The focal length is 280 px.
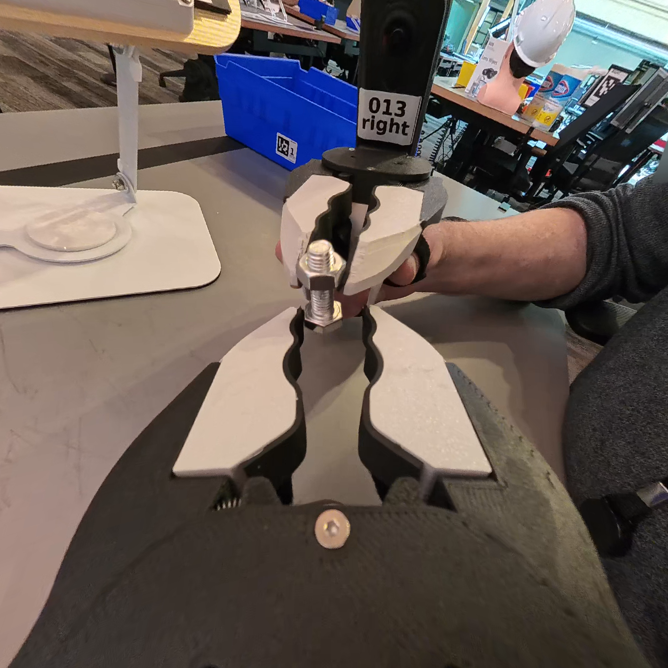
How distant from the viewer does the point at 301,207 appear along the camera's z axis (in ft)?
0.446

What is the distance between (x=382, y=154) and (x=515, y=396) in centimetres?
25.1

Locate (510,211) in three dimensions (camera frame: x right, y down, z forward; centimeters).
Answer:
(40.0, -27.8, 63.3)

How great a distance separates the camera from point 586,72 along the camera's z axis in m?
1.199

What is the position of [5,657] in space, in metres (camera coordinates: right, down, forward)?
(-0.135, 0.132, 0.115)

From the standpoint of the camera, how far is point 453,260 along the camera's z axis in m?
0.273

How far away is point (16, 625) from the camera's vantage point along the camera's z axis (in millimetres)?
120

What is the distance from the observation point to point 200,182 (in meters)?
0.374

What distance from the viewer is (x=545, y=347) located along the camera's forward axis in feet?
1.117

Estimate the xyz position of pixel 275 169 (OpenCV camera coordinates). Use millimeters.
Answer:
(-96, -269, 458)

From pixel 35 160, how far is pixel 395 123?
0.404m

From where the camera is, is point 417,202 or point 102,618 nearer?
point 102,618

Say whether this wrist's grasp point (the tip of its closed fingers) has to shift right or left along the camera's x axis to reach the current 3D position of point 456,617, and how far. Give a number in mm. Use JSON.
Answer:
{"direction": "right", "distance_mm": 18}

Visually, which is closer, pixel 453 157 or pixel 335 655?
pixel 335 655

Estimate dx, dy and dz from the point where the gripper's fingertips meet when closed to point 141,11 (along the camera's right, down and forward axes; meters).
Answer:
(-0.118, -0.186, 0.029)

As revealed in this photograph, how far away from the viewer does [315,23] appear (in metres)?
2.307

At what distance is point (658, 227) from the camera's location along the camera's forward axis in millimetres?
275

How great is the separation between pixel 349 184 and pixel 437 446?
0.148 meters

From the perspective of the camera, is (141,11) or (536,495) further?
(141,11)

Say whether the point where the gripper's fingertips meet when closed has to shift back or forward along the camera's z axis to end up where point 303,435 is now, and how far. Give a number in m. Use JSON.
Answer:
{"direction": "back", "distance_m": 0.066}

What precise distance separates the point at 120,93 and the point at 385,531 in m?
0.339

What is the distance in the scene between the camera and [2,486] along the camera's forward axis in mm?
146

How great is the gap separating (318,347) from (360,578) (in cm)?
21.3

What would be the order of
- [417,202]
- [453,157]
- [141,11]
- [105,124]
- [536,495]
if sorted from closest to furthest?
[536,495] < [417,202] < [141,11] < [105,124] < [453,157]

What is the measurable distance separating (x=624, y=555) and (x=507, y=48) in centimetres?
201.5

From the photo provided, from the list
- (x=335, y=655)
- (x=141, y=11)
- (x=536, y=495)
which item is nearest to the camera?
(x=335, y=655)

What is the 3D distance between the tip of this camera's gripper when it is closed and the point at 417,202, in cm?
7.4
